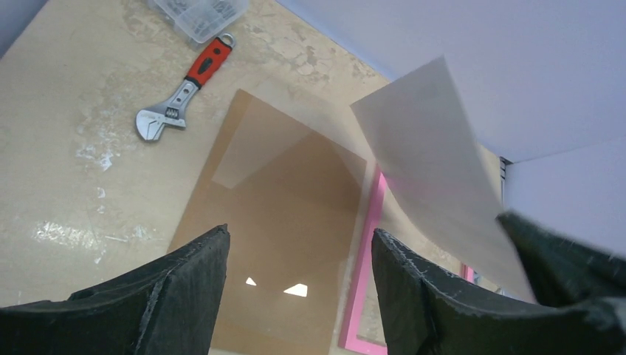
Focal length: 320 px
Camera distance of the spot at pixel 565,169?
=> 89.7 centimetres.
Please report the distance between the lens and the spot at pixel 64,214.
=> 39.5 centimetres.
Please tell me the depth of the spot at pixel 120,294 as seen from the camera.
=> 7.1 centimetres.
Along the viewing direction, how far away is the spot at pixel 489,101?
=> 80.8 centimetres.
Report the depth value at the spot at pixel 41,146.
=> 39.8 centimetres.
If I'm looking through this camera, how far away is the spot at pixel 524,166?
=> 100.5 centimetres.
